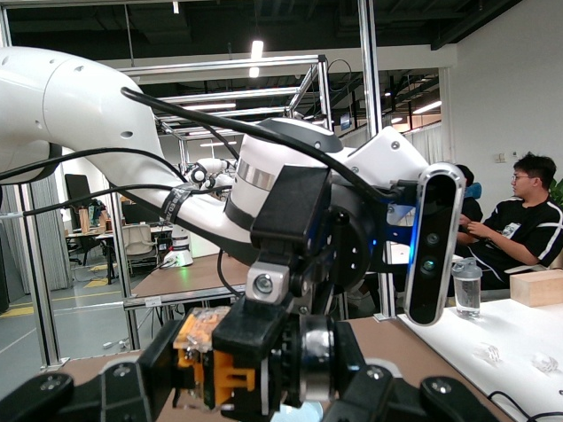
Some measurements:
Which one is farther, camera-wise: the switch @ 215,365 or point 526,206?
1. point 526,206
2. the switch @ 215,365
1.
please estimate depth for point 522,388
1. 44.8 in
2. 30.8 in
2.
is point 323,321 closer than 4 in to the camera
1. Yes
2. No
2.
camera to point 280,201 distance pls
1. 3.3 in
2. 1.6 in
3. 6.9 in
4. 0.8 in
3.
Straight-line distance, point 526,206 to point 174,265?
1. 99.0 in
2. 49.6 in
3. 197.5 in
1.
How much more distant from the viewpoint is point 174,265 than point 55,60?
1. 80.3 in
2. 750.3 in
3. 169.1 in
4. 356.2 in
1.
So how far away from us is point 339,353 in this picture?
1. 7.9 in
2. 5.2 in
2.
How far off is the switch @ 215,365 from point 323,321?
1. 1.1 in
2. 1.8 in
2.
